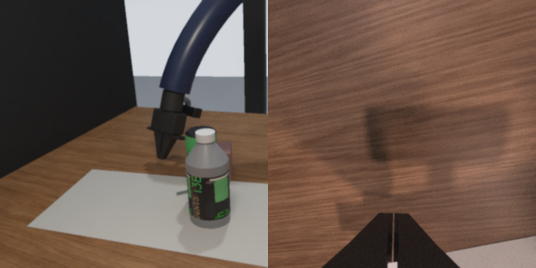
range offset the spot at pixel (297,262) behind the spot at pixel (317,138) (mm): 41
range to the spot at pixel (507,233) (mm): 120
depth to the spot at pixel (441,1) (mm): 77
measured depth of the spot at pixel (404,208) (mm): 118
